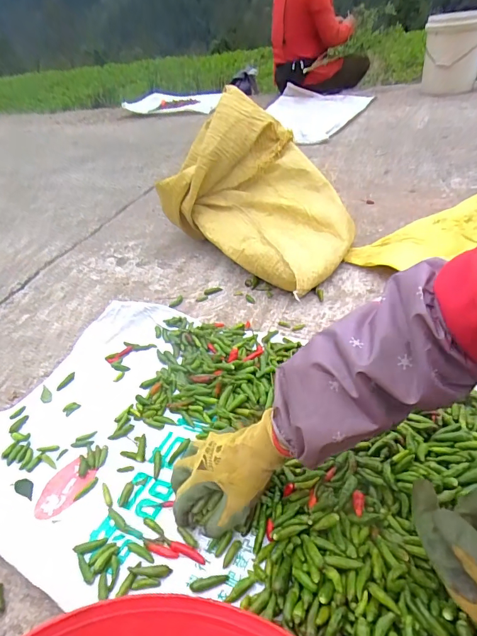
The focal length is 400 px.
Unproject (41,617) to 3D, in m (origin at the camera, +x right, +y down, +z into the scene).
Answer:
(-0.205, 0.311, 0.413)

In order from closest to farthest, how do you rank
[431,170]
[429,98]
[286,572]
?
[286,572]
[431,170]
[429,98]

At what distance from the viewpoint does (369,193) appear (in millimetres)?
1225

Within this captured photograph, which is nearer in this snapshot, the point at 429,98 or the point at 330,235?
the point at 330,235

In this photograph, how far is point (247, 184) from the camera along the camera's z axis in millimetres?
935

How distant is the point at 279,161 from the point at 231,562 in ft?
2.643

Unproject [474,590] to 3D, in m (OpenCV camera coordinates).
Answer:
(0.182, 0.210, 0.306)

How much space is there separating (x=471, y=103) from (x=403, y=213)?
126.6 cm

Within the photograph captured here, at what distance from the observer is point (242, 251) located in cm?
82.8

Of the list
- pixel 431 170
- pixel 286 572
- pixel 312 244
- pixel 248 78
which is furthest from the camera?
pixel 248 78

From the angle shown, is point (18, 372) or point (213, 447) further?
point (18, 372)

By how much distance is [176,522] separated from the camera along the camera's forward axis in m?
0.462

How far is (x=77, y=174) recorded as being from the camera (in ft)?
5.235

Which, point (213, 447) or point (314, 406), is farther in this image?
point (213, 447)

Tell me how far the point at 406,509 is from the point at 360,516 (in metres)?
0.049

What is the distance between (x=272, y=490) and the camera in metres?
0.481

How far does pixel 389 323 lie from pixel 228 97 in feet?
2.562

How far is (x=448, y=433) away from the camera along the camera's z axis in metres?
0.486

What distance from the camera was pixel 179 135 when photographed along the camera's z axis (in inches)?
69.07

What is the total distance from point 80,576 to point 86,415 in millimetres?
227

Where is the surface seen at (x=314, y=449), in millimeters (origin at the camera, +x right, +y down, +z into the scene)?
(71, 124, 373)

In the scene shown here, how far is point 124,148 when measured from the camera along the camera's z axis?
5.592 feet

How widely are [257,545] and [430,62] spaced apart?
235.6 cm
